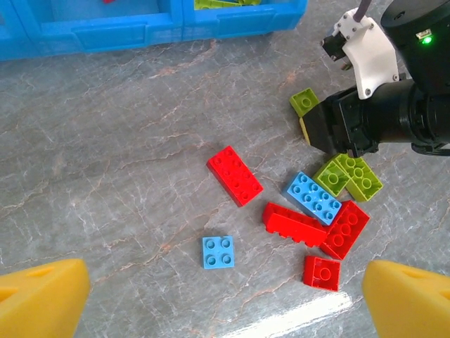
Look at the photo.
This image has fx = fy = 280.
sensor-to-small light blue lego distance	11 inches
